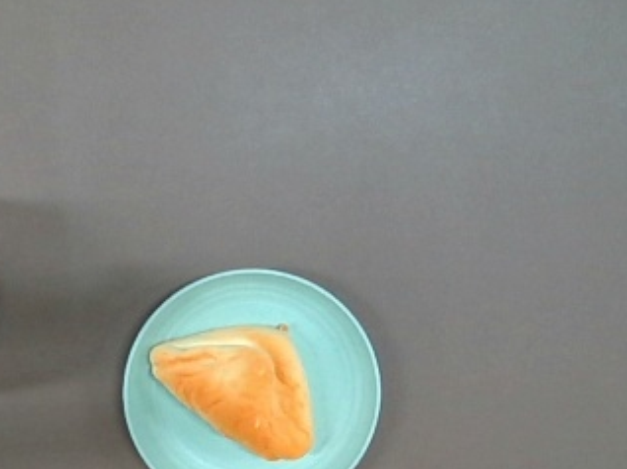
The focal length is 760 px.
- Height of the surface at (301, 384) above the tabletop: 2.2 cm
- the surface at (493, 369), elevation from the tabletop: 0.0 cm
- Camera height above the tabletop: 59.2 cm
